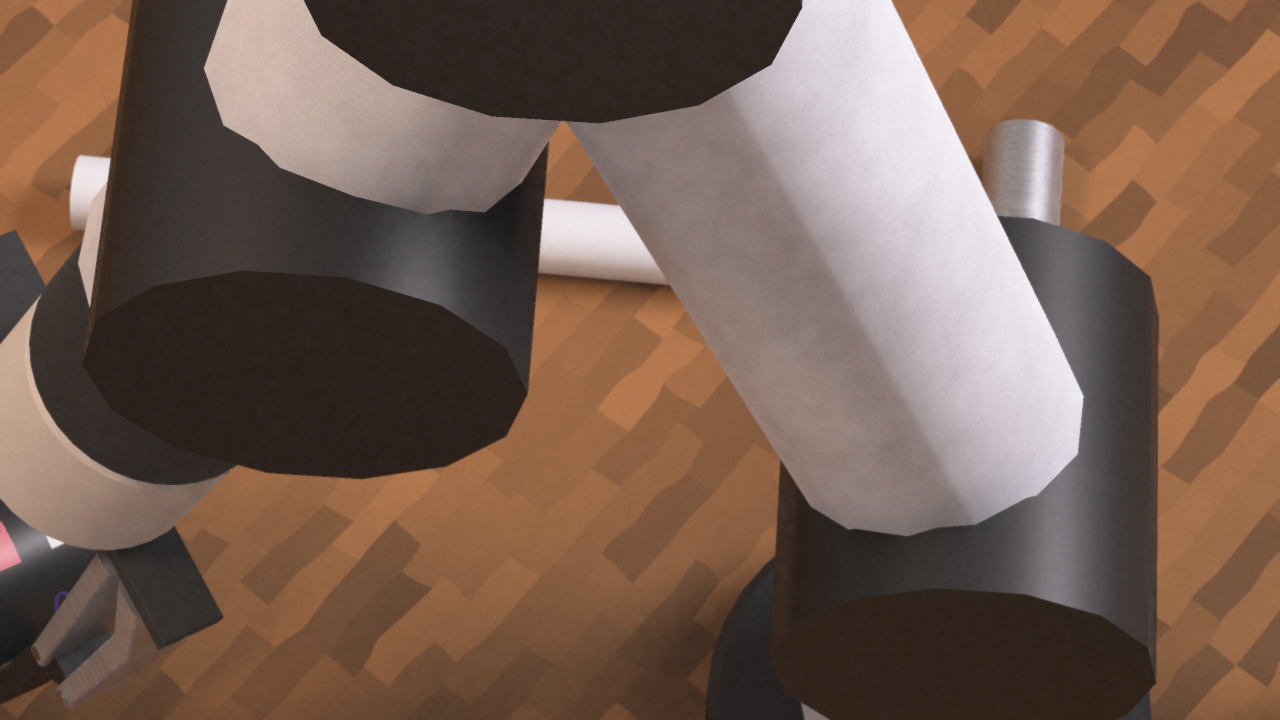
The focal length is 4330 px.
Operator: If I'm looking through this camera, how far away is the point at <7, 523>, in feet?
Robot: The camera is 4.3 ft from the point at <7, 523>.
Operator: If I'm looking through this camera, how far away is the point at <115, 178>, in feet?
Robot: The camera is 3.4 ft from the point at <115, 178>.
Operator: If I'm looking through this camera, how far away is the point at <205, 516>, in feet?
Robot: The camera is 4.7 ft from the point at <205, 516>.
